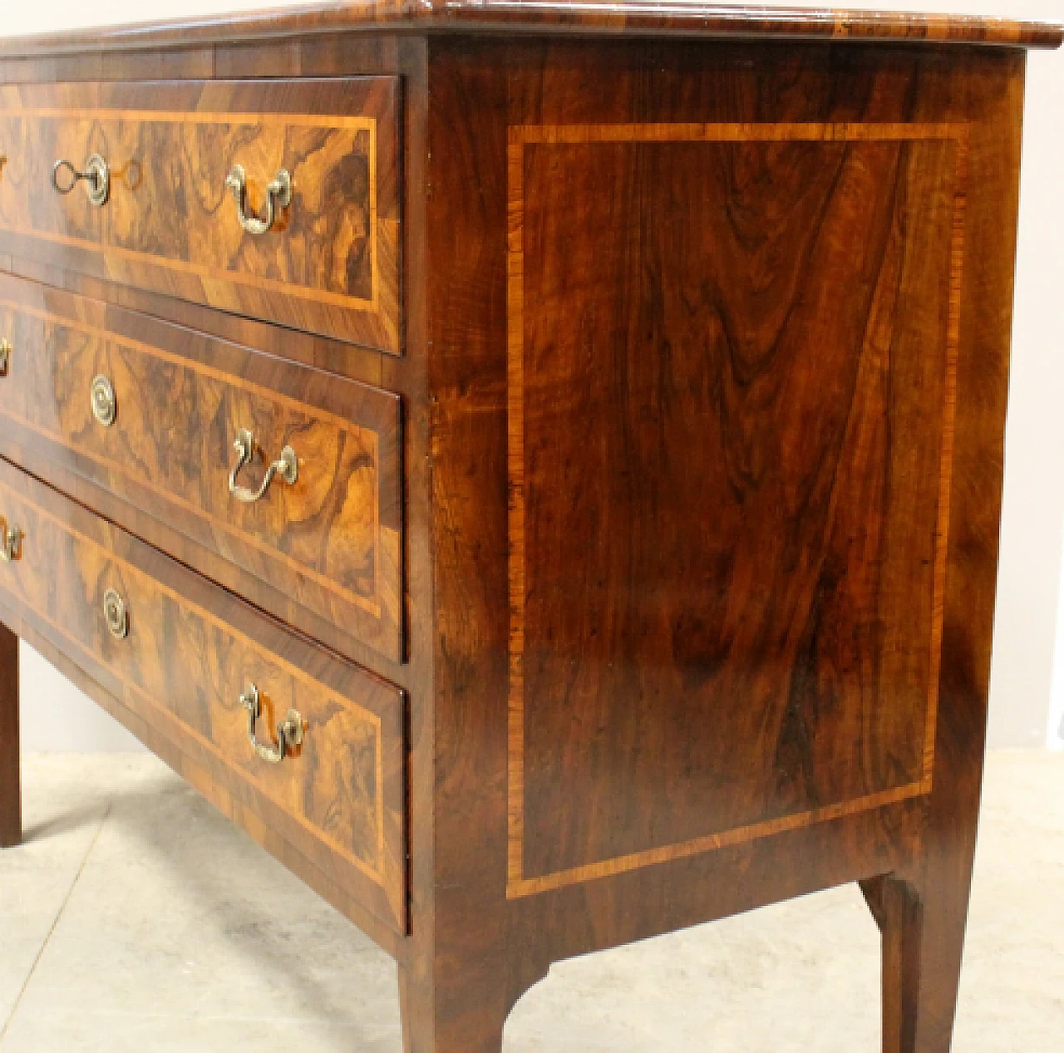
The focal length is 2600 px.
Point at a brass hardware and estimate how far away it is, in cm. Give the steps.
Location: (283, 730)
Endpoints: (243, 688), (288, 750)
Span in the image = sqrt((288 - 243)^2 + (750 - 688)^2) = 77 px
True span: about 7.0 cm
Distance = focal length * true span / span in the image = 2600 * 7.0 / 77 = 236.4 cm
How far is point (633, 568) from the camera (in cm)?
225.7
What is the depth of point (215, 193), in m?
2.335
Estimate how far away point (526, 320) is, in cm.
213.6
